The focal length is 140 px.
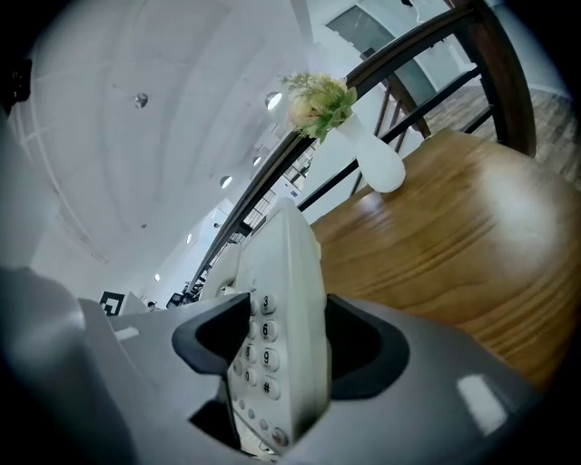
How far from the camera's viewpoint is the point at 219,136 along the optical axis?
354.9 centimetres

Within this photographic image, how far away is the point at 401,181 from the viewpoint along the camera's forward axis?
28.1cm

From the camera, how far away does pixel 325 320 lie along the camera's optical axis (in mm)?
91

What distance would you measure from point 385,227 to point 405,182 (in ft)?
0.481

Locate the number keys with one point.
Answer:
(272, 361)

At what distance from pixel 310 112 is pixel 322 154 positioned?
1.773 meters

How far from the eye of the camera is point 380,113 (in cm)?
124.2

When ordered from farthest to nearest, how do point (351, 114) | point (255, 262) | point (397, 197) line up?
point (397, 197) > point (351, 114) > point (255, 262)

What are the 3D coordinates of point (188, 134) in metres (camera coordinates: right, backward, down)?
(-2.693, -2.748, -2.546)

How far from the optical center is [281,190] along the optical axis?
666.5cm

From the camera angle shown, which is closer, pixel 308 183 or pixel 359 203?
pixel 359 203

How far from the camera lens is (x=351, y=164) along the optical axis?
0.456m

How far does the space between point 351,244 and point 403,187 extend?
198 millimetres

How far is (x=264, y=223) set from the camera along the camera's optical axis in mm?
142

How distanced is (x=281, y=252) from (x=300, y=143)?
479 mm

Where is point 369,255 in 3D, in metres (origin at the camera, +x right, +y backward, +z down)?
(0.168, -0.259, 0.053)

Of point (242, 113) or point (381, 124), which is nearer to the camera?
point (381, 124)

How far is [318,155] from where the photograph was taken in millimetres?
1746
